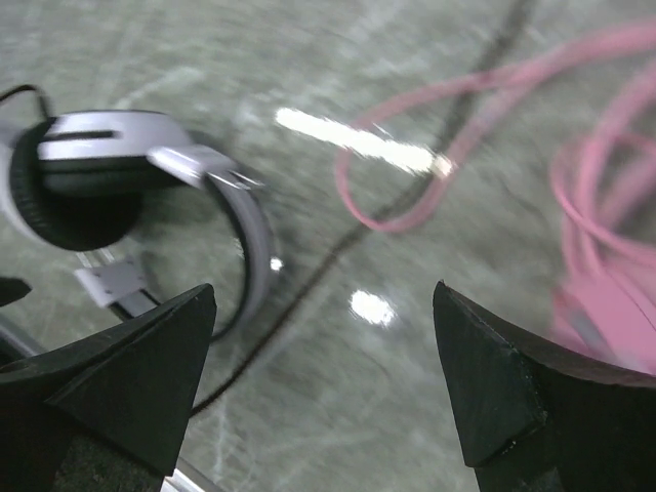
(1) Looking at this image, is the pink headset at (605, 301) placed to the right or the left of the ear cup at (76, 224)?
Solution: Right
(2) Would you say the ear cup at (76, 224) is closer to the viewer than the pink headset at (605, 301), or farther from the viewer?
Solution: Farther
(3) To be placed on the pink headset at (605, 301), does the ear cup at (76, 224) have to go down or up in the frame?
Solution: Down
